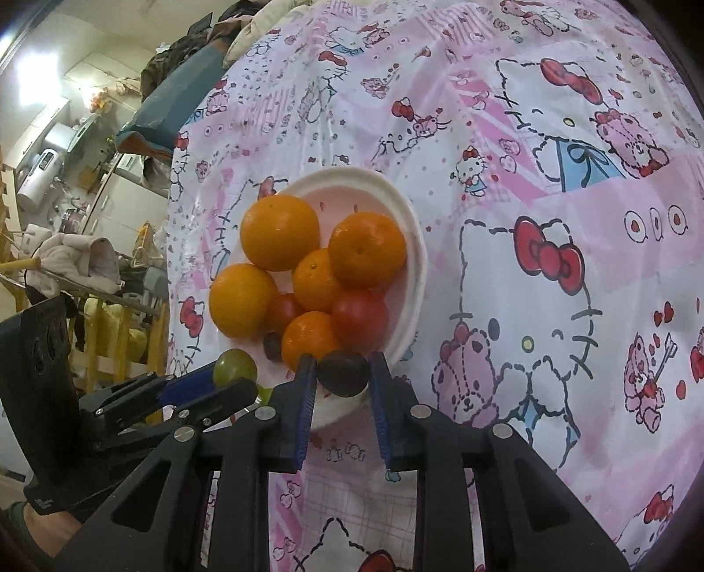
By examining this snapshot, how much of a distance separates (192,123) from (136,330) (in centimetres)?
167.3

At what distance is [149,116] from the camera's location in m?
0.32

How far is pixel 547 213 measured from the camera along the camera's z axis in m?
0.12

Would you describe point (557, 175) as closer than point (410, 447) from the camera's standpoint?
No

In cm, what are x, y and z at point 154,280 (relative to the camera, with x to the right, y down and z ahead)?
(-138.0, -4.9, 154.5)

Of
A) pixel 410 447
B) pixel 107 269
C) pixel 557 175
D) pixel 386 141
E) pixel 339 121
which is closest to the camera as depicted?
pixel 410 447

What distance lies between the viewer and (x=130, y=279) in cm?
165.7

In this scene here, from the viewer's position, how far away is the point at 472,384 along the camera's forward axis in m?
0.11

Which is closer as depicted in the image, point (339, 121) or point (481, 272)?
point (481, 272)

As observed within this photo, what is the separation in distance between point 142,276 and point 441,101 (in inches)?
90.64

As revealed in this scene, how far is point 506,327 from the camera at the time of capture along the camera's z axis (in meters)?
0.11

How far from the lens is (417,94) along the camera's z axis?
0.19 m

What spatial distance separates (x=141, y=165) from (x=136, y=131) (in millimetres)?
2356

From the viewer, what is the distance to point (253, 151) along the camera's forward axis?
0.31m

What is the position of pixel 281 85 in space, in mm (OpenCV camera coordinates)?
(-110, -327, 343)

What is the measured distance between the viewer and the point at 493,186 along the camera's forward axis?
0.437 ft

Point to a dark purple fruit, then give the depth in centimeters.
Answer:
(342,372), 12.1 centimeters

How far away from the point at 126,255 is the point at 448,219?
2502mm
